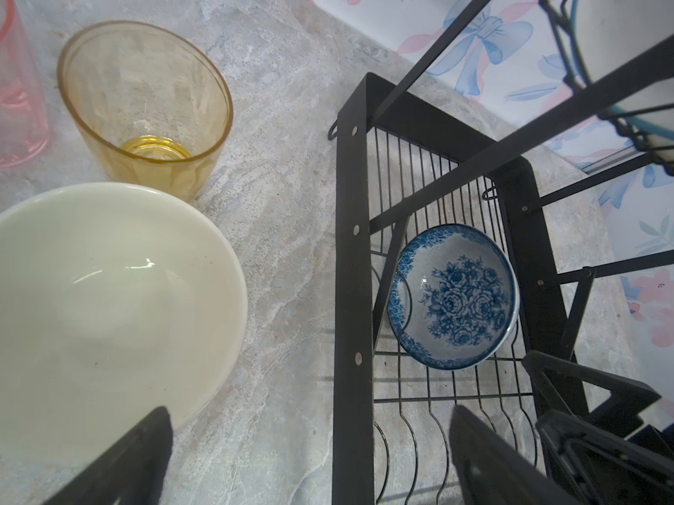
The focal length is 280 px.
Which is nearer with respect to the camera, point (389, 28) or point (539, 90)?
point (389, 28)

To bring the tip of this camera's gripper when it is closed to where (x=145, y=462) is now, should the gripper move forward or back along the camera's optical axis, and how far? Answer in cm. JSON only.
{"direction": "back", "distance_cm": 2.0}

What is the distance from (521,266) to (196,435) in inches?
16.40

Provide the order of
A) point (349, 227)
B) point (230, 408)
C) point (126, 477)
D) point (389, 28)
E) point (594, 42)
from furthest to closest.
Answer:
point (389, 28), point (349, 227), point (230, 408), point (594, 42), point (126, 477)

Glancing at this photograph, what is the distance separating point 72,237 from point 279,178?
0.178m

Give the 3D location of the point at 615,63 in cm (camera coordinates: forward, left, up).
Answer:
(15.6, -13.6, 8.7)

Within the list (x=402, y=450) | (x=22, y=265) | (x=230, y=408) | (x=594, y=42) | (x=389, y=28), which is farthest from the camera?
(x=389, y=28)

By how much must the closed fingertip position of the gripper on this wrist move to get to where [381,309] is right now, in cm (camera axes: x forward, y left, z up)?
(11.1, -4.0, 1.5)

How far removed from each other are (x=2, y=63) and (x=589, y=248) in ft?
2.710

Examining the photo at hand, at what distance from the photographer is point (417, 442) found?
0.282 m

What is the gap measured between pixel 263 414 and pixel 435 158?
0.378 metres

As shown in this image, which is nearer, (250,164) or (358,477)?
(358,477)

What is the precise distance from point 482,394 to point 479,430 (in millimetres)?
314

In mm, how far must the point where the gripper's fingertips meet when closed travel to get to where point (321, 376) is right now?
163

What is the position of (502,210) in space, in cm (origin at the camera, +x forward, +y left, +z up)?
(43.7, -23.7, 5.6)

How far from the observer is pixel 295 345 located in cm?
24.3

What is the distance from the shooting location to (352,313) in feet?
0.728

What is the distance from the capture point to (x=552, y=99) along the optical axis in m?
0.581

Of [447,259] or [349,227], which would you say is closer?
[349,227]

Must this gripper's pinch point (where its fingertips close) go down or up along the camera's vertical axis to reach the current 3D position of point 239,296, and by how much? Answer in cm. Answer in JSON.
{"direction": "up", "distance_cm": 3.1}

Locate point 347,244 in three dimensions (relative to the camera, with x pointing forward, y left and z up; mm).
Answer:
(247, -8, 6)

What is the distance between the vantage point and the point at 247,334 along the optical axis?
224 millimetres

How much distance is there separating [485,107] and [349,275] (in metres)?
0.491

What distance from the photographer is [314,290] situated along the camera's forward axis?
0.267 meters

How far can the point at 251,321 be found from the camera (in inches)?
9.00

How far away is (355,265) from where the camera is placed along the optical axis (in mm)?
230

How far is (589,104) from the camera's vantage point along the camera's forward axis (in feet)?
0.394
